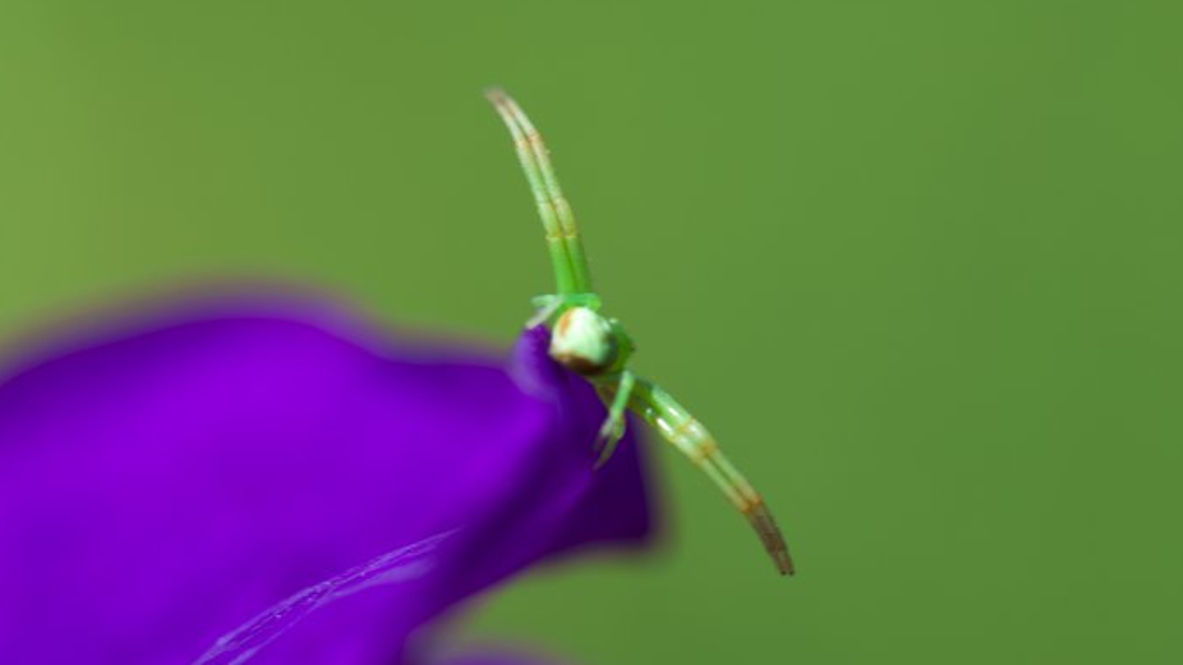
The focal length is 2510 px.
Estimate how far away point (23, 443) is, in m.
0.069
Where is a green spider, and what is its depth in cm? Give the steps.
Position in the image: (613, 345)
Endpoints: (488, 93), (782, 572)
Apparent size = √((782 - 488)² + (572 - 93)²) = 562 px
Real size ≈ 1.4 cm
Depth = focal length · real size / apparent size = 2510 · 1.4 / 562 = 6.3 cm
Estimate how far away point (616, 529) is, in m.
0.066
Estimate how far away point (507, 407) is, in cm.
6.2
